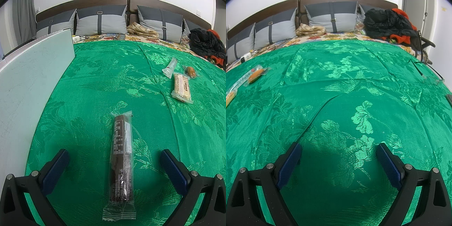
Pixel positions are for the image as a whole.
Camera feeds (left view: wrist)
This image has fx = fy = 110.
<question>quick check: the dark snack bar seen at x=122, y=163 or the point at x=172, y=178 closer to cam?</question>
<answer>the point at x=172, y=178</answer>
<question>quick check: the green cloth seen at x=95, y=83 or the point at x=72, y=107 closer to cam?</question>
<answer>the point at x=72, y=107</answer>
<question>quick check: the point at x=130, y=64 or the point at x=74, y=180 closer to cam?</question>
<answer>the point at x=74, y=180</answer>
